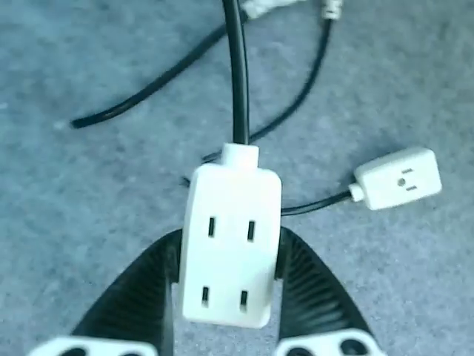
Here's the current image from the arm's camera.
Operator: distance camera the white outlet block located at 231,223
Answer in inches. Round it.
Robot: About 5 in from the camera.
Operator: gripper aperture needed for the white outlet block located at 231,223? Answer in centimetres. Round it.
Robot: Looks like 3 cm.
